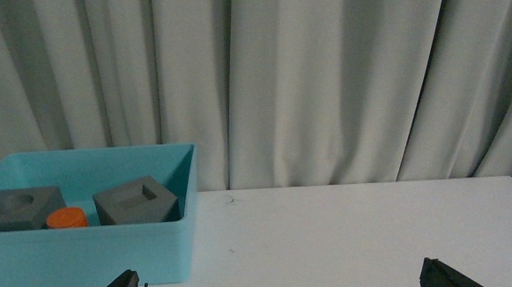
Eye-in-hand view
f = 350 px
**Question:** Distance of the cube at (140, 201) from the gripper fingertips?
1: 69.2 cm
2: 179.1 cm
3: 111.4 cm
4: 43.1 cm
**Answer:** 4

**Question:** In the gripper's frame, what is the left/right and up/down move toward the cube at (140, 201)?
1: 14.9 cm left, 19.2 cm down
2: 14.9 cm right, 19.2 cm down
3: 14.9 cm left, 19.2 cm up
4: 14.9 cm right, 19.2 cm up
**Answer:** 1

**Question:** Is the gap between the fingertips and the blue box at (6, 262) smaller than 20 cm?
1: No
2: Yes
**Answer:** 1

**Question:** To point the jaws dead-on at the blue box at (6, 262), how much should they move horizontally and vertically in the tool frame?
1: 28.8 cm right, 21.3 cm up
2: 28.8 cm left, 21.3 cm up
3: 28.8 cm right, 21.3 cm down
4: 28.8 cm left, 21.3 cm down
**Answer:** 4

